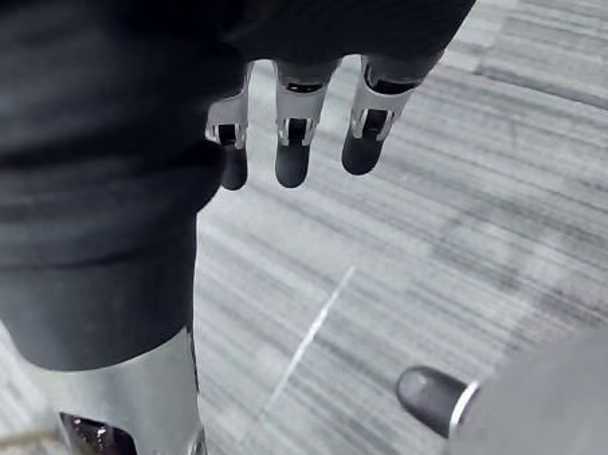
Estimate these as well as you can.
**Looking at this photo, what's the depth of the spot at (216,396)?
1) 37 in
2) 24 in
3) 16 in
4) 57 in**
2

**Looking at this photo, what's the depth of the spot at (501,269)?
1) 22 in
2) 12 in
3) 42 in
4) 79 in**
1

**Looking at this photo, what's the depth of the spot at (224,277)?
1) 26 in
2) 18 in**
1

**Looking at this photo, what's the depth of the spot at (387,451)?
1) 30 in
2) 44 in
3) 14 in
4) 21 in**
4

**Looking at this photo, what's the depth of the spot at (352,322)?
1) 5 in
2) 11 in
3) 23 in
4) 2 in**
3

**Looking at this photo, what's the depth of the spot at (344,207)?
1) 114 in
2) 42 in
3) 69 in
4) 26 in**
4

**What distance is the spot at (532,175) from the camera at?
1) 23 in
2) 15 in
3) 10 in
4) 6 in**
1

